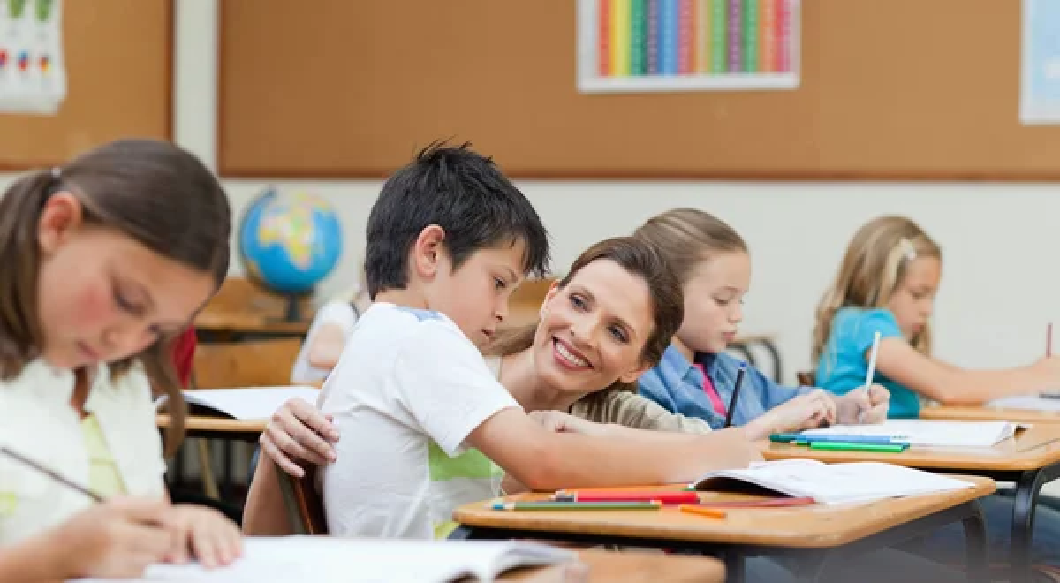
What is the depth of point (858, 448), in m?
2.609
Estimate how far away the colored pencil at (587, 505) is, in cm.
172.2
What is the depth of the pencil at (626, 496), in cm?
179.7
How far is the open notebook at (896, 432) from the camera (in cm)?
290.4
